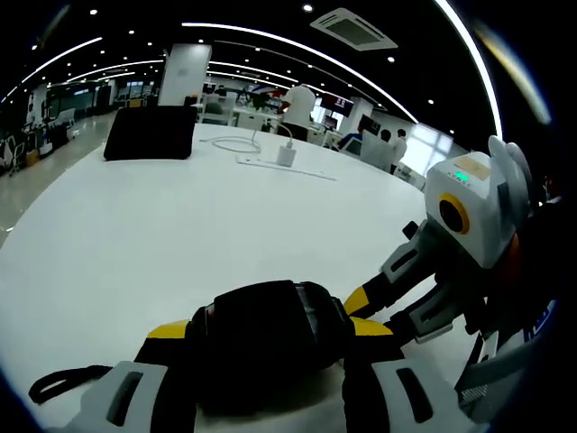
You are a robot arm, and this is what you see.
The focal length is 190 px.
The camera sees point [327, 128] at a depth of 3.239 metres.
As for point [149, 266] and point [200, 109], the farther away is point [200, 109].
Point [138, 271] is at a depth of 0.144 metres.
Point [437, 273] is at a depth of 0.120 metres.
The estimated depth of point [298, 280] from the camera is 0.198 metres.
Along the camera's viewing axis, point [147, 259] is 0.159 metres out.
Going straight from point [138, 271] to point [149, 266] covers 0.013 metres.
